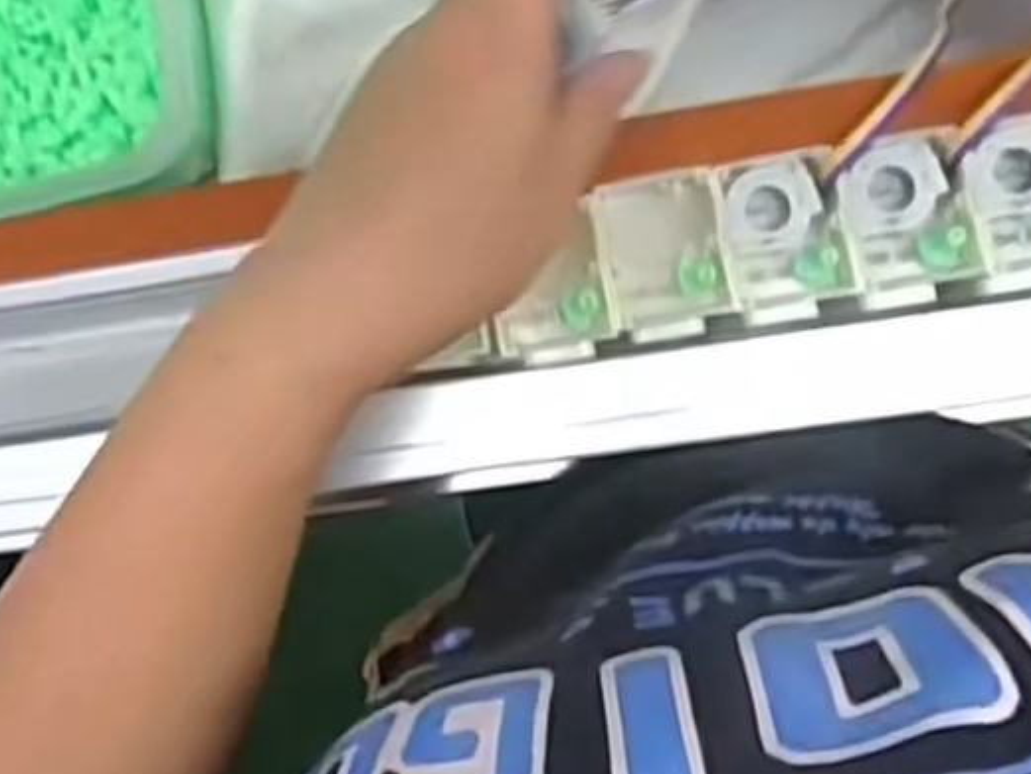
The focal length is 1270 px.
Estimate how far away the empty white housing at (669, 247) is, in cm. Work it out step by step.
Opposite edges: (647, 178), (675, 340)
Real size ≈ 4.9 cm
Size in pixels = √((675 − 647)² + (340 − 178)²) = 164 px
Depth = focal length × real size / size in pixels = 1270 × 4.9 / 164 = 37.9 cm
